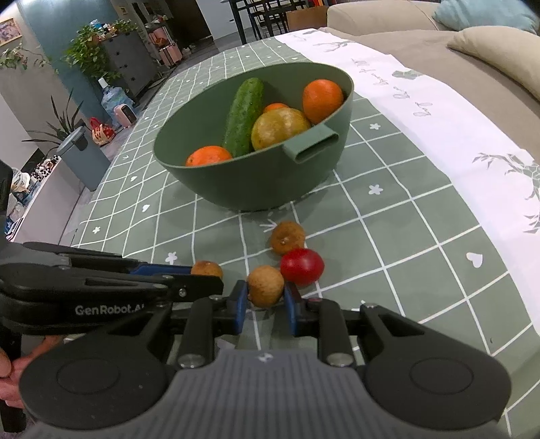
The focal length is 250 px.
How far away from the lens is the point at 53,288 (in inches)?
2.53

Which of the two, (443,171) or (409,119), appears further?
(409,119)

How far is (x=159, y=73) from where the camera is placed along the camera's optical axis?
3.109m

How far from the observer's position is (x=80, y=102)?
1778mm

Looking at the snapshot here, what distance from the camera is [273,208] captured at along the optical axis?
0.229 metres

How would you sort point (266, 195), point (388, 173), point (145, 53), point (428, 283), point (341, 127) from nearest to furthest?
point (428, 283) < point (341, 127) < point (266, 195) < point (388, 173) < point (145, 53)

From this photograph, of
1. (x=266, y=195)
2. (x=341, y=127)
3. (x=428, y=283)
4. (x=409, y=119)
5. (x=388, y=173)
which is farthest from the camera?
(x=409, y=119)

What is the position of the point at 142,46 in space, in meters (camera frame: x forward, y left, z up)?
(2.661, 1.829, 2.663)

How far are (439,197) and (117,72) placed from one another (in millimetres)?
3133

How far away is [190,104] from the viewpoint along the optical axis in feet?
0.876

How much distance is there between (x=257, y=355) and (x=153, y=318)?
0.040 metres

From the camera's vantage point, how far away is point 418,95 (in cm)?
28.0

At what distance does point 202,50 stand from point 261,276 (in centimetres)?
491.2

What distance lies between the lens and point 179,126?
258 mm

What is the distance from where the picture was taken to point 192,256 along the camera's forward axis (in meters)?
0.226

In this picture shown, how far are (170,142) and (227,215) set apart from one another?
0.100 m

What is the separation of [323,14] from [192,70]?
1951 millimetres

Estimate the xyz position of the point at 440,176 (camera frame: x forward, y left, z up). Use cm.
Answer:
(19.2, -16.2, 4.7)

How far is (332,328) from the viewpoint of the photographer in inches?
2.90

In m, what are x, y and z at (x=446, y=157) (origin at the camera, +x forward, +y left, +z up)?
(0.203, -0.182, 0.071)

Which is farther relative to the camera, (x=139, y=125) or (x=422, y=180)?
(x=139, y=125)

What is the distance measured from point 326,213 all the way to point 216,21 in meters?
5.093

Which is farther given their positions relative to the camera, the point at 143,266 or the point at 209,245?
the point at 209,245
